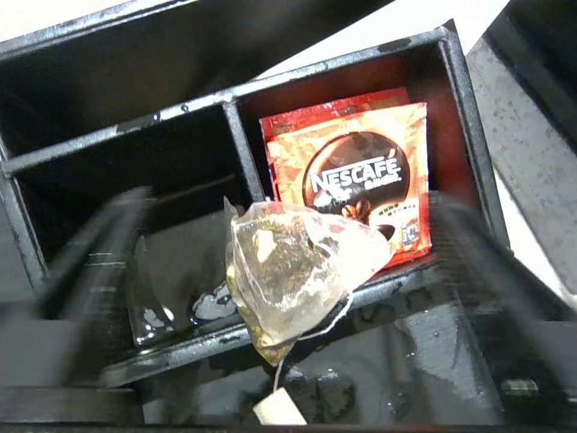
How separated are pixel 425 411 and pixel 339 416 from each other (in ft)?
0.13

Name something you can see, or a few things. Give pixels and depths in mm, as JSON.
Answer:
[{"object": "red packet", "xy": [351, 168], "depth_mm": 162}, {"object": "divided box", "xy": [237, 113], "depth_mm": 133}, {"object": "tea bag", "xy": [297, 264], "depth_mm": 119}]

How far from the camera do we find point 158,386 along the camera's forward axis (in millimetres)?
185

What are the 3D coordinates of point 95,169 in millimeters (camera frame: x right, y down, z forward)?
(-72, -17, 141)

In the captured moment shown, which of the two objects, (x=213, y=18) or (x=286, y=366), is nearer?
(x=213, y=18)

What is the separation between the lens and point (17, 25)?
21.7 cm

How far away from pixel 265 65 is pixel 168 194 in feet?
0.25

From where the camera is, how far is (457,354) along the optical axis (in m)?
0.20

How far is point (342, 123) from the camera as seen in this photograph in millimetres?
158

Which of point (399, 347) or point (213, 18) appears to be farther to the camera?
point (399, 347)

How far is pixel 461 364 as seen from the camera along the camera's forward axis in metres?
0.20

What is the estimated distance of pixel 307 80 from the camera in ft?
0.45

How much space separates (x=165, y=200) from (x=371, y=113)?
0.348 ft

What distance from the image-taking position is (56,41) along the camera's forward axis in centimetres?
12.0

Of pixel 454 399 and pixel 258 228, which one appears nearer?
pixel 258 228

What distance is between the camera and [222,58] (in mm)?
158

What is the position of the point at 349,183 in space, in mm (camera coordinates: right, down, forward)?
(25, -13, 164)

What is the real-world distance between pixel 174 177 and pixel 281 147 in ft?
0.18
